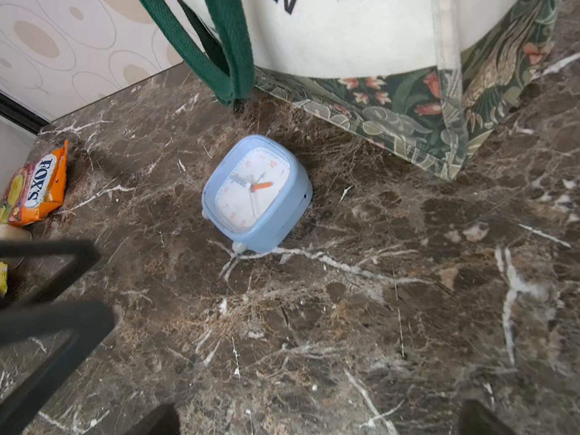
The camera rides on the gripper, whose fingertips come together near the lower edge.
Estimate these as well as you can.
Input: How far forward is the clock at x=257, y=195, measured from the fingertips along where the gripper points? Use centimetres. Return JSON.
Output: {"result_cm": 19.2}
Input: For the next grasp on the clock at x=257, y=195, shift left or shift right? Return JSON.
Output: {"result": "left"}
